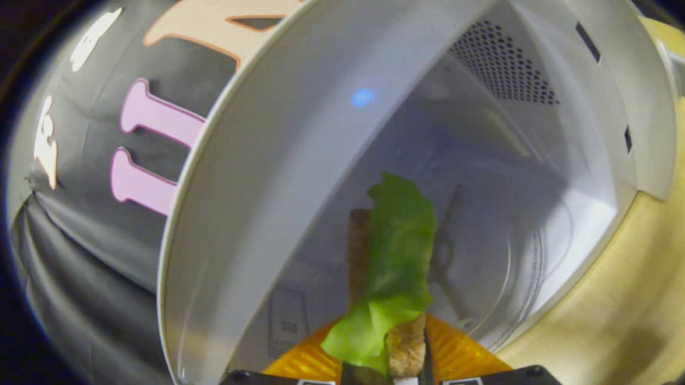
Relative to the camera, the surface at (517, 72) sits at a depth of 86 millimeters.
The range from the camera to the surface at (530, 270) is 154 millimeters.
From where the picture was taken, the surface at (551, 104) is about 86 millimeters away.
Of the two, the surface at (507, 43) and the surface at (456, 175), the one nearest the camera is the surface at (507, 43).
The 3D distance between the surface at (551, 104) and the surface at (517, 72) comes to 27 millimeters.
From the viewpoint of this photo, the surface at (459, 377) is 58 millimeters away.
